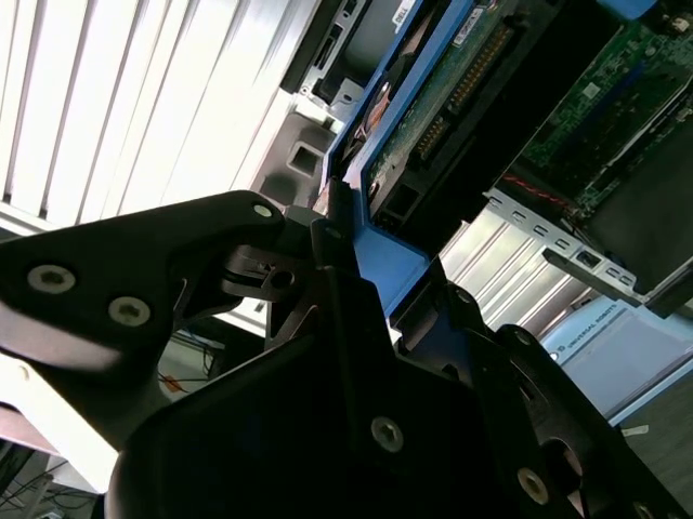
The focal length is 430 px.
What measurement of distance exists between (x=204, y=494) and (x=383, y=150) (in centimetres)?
12.9

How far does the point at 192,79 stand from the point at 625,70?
408 millimetres

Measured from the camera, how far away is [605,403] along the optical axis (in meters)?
0.628

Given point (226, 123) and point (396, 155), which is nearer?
point (396, 155)

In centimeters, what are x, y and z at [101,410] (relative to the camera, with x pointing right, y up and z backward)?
(-3.7, -2.3, -6.4)

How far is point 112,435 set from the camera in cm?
6.2

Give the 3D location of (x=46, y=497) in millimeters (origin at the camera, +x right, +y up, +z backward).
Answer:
(-1451, -1171, -2057)

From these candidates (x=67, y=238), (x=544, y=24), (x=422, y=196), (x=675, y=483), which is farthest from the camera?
(x=675, y=483)

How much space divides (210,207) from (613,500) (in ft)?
0.345

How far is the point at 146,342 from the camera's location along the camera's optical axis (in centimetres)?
6.6

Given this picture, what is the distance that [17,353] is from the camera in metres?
0.065

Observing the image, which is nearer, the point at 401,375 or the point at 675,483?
the point at 401,375

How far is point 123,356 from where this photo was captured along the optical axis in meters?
0.064

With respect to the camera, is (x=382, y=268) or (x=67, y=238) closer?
(x=67, y=238)

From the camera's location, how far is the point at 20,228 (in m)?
0.509

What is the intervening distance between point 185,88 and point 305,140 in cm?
13.2

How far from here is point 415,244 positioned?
13.7 cm

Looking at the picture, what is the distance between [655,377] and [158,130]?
2.351ft

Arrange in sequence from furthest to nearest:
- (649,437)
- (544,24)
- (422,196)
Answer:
1. (649,437)
2. (422,196)
3. (544,24)

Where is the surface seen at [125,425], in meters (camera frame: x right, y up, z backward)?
(-0.033, -0.026, -0.064)

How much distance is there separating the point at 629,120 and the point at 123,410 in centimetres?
43.9

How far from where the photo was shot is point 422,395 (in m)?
0.082

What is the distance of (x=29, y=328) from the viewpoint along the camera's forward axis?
0.204 feet
